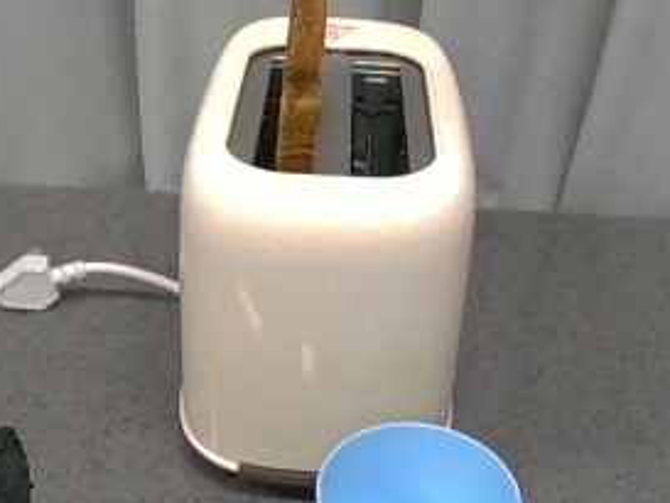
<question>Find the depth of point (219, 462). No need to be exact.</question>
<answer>It's 18 in away.</answer>
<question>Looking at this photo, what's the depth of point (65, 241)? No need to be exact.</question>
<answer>Its depth is about 26 in.</answer>
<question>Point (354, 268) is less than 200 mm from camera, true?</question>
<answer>No</answer>
